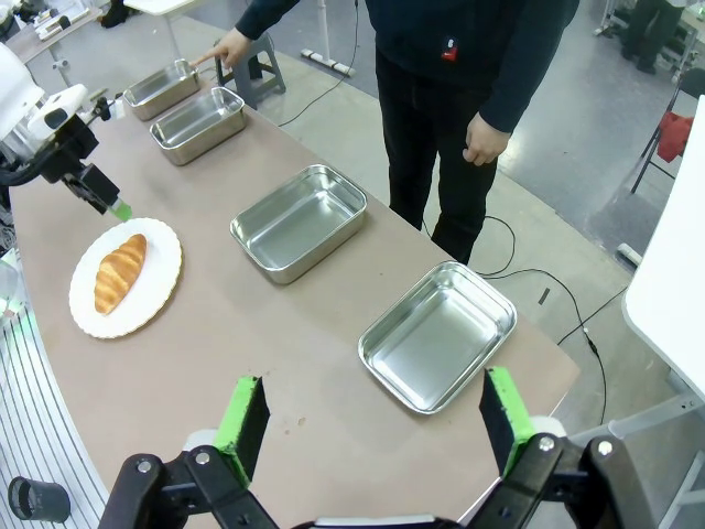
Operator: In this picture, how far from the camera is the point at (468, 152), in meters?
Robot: 0.802 m.
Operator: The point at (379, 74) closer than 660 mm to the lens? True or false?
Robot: False.
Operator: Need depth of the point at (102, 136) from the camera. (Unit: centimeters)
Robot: 80.5 cm.
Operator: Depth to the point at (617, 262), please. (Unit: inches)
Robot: 61.5 in.
